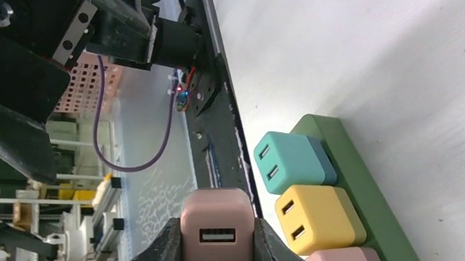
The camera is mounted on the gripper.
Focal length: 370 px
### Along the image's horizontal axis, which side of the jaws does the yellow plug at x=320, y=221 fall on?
right

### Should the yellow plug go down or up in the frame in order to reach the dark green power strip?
up

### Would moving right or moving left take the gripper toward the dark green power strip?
right

